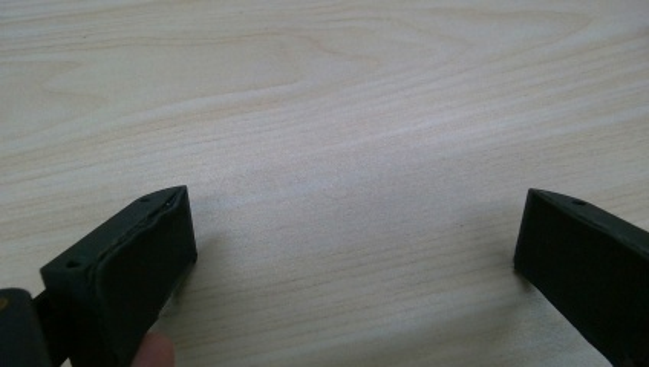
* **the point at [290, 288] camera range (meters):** 0.095
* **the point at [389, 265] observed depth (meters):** 0.097
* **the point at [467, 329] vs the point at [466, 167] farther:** point at [466, 167]
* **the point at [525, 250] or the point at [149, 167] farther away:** point at [149, 167]
